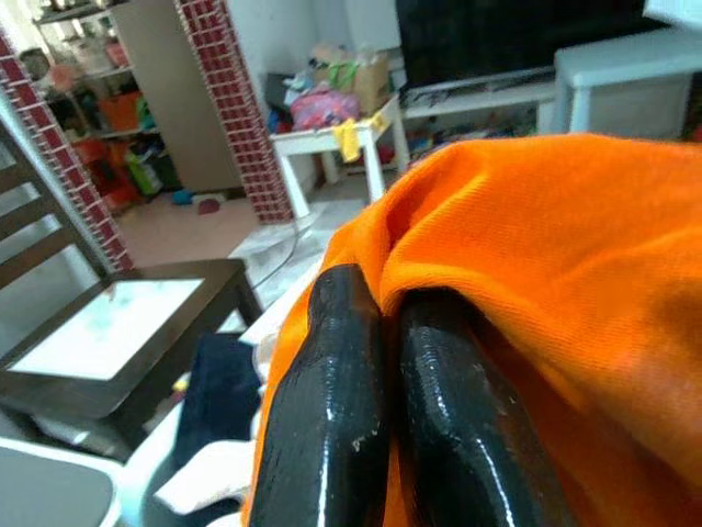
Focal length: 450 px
1. What distance is point <547, 190> from the camera at, in centimetres?
It's roughly 7.9 centimeters from the lens.
2. What's the 3D distance point <588, 391> to point <179, 344>, in centimetres?
Straight line: 85.8 centimeters.
3. Could you estimate how far point <179, 344> is from the camera, in centimetres?
Looks like 83.5 centimeters.
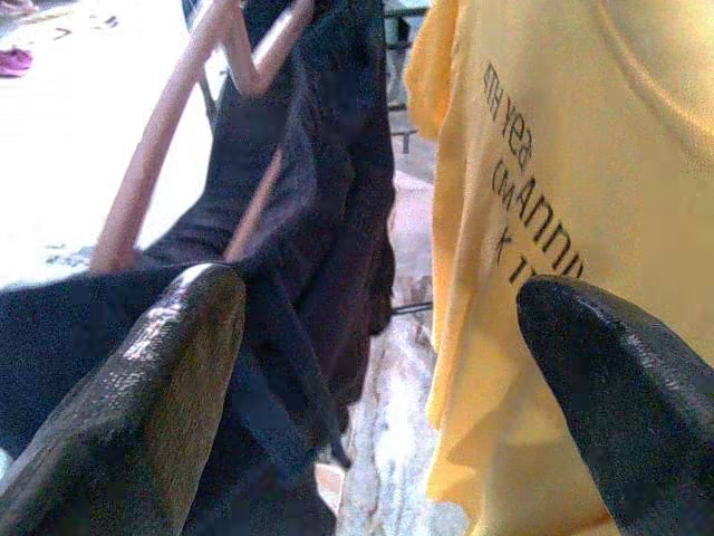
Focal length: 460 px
4. What distance is point <618, 308> from the camera at, in centimetres?
It's roughly 7.8 centimeters from the lens.
5. What's the 3D distance point <241, 46> to point <391, 448>, in centimetres?
Straight line: 78.2 centimeters.
6. Could you estimate how far point <493, 88> is from the camera, in centimetres?
Looks like 30.1 centimeters.
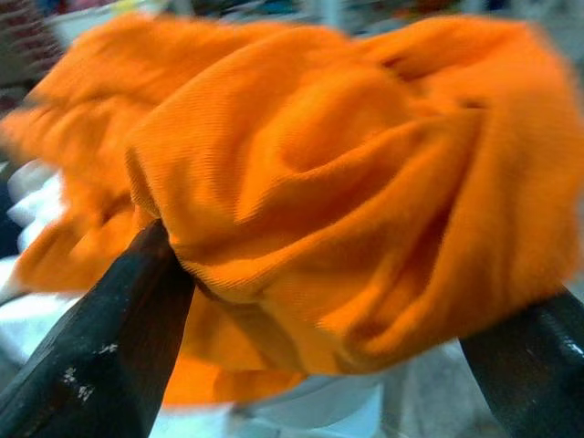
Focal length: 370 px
7. What distance is point <387, 107> from the camera at, in centimetres?
It's roughly 7.5 centimeters from the lens.
8. What's the 3D distance point <135, 157> to point <484, 339>, in centimetres?
Straight line: 7.8 centimeters.
9. Could you estimate how far point <303, 128> is from the camera, in centimetres?
Looks like 7.1 centimeters.
